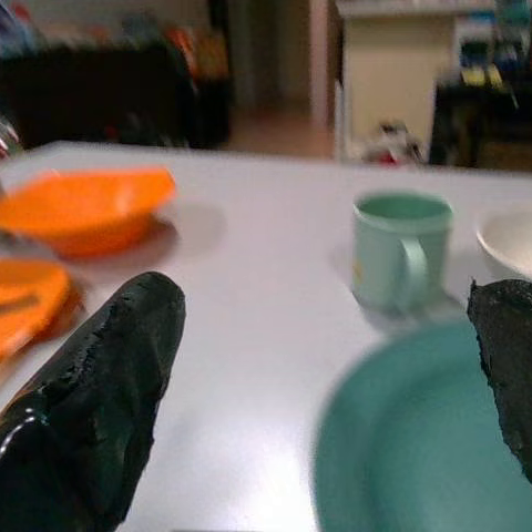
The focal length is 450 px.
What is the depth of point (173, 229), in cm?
51.1
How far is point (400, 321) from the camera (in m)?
0.35
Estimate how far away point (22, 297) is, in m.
0.37
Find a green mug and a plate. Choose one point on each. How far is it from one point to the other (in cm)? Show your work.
Green mug: at (401, 227), depth ≈ 31.9 cm
Plate: at (413, 457), depth ≈ 23.4 cm
Gap across the image ≈ 12.7 cm
Depth gap = 31.9 - 23.4 = 8.5 cm
Straight-line distance = √(gap across the image² + depth gap²) = √(12.7² + 8.5²) = 15.3 cm
